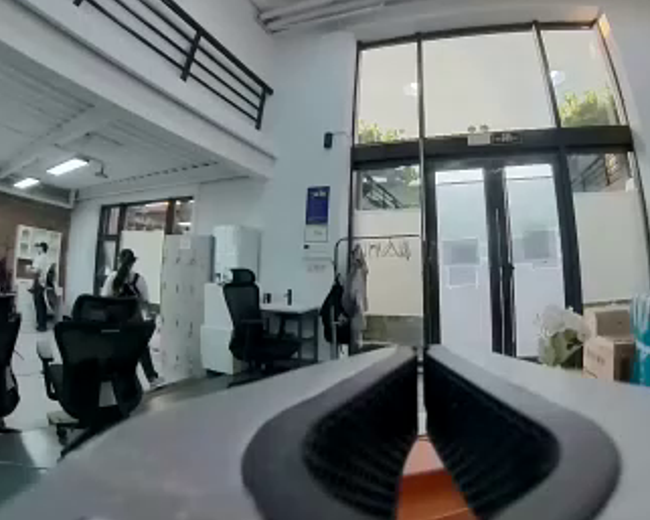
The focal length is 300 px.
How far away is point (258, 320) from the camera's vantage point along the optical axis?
2.811m

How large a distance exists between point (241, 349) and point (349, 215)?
176.3 centimetres

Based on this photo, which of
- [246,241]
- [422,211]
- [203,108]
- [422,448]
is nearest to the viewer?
[422,448]

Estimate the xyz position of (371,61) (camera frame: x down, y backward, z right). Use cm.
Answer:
(-261.5, -346.9, 50.9)

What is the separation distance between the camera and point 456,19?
2.760 meters

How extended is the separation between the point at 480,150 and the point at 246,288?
280.1 cm

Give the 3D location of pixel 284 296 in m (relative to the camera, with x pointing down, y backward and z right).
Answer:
(0.412, -3.585, -0.456)

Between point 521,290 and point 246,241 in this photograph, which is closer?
point 521,290

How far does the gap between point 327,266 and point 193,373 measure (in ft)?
6.685

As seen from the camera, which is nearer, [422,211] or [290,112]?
[422,211]

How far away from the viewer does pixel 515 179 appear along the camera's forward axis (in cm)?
269.3

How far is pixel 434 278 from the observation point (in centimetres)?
311.9

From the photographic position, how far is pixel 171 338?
3.839 meters

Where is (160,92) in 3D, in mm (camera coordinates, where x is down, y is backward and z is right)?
(-1315, -2295, -1454)

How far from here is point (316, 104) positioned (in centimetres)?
349.9

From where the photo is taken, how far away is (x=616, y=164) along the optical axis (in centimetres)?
217.5

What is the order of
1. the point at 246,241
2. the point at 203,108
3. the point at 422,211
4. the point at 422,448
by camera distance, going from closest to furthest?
the point at 422,448 → the point at 203,108 → the point at 422,211 → the point at 246,241

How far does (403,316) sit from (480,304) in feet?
2.723

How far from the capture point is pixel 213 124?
285.9 cm

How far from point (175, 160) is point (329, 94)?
7.392ft

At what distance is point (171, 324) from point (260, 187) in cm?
202.4

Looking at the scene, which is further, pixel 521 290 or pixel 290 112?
pixel 290 112

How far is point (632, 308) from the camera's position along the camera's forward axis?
5.350 feet
